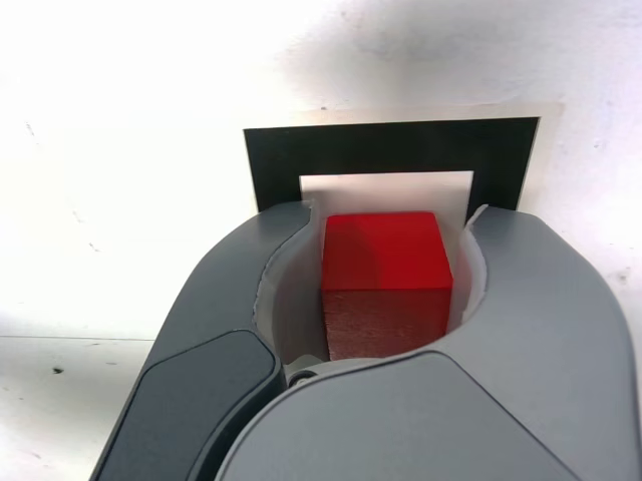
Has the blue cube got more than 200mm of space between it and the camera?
This photo doesn't show any blue cube.
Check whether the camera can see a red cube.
Yes
